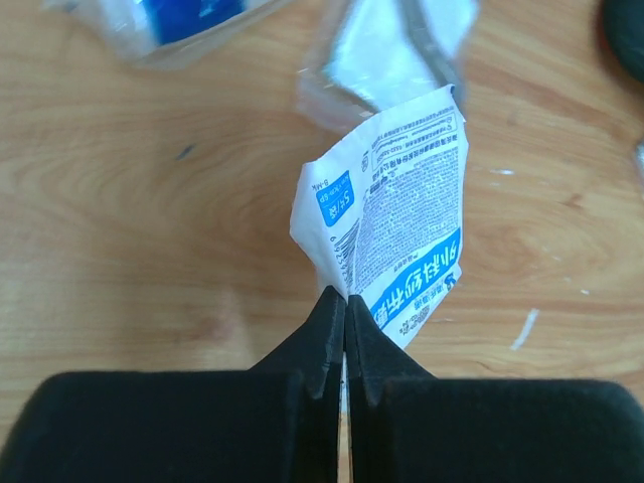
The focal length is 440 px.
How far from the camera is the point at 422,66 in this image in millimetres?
223

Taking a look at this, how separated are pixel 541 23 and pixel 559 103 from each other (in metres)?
0.053

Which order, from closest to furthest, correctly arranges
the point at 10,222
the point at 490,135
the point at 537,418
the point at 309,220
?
the point at 537,418
the point at 309,220
the point at 10,222
the point at 490,135

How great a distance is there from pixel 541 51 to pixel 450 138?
167 mm

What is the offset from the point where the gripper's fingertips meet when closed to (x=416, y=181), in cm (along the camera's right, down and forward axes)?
(2.8, -4.2, 1.2)

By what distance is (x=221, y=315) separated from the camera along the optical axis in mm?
190

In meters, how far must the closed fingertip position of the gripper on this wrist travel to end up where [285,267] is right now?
0.059

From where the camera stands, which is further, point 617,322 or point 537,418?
point 617,322

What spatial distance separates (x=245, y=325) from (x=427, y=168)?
10.3cm

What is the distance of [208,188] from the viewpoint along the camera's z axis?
7.23 inches

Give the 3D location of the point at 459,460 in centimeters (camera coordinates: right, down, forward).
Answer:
(1.0, 1.5, 2.9)

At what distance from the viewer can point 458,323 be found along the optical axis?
0.838ft

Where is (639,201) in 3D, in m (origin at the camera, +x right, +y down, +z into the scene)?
(0.264, -0.033, 0.344)

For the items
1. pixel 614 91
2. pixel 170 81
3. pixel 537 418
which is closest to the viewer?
pixel 537 418

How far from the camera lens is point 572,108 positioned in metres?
0.293

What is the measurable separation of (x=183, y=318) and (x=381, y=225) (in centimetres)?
9.2

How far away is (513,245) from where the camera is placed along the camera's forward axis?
0.274 meters

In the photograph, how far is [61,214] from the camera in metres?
0.160

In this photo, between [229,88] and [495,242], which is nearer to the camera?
[229,88]

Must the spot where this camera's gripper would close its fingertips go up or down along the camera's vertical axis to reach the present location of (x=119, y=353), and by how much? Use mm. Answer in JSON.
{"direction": "down", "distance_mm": 24}

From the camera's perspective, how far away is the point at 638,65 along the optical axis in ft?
0.937

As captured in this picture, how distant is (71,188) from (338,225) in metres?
0.103

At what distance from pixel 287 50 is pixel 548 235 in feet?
0.700

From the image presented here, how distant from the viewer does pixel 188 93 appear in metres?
0.177

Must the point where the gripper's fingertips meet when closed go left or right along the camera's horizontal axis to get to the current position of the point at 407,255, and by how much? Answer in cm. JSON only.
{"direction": "right", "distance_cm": 2.6}

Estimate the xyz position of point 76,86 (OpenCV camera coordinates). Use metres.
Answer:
(-0.088, -0.056, 0.160)

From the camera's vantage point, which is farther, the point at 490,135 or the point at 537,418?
the point at 490,135
